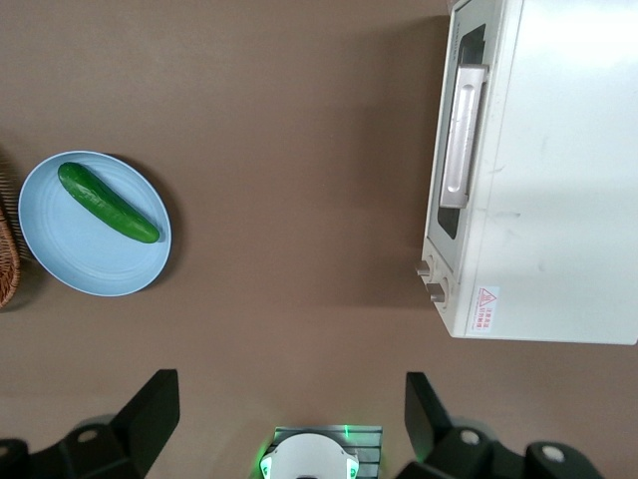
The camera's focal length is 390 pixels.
Between the point at [476, 435] and the point at [101, 27], what's closest to the camera? Reply in plain English.
Of the point at [101, 27] and the point at [476, 435], the one nearer the lens is the point at [476, 435].

From where the camera is, is the point at [215, 173] the more distant one compared to the point at [601, 258]?
yes

Give me the depth of the point at [397, 197]. Reply in plain English.
The point at [397, 197] has a depth from the camera of 57.5 centimeters.

For the point at [255, 397] and the point at [491, 279], which is farther from the camera? Reply in plain English.
Checking the point at [255, 397] against the point at [491, 279], the farther from the camera turns out to be the point at [255, 397].

Measure how far the point at [491, 279] and the point at [215, 173] are from each other. Reply in plain English.
A straight line from the point at [491, 279] to the point at [215, 173] would be 39.9 centimeters long.

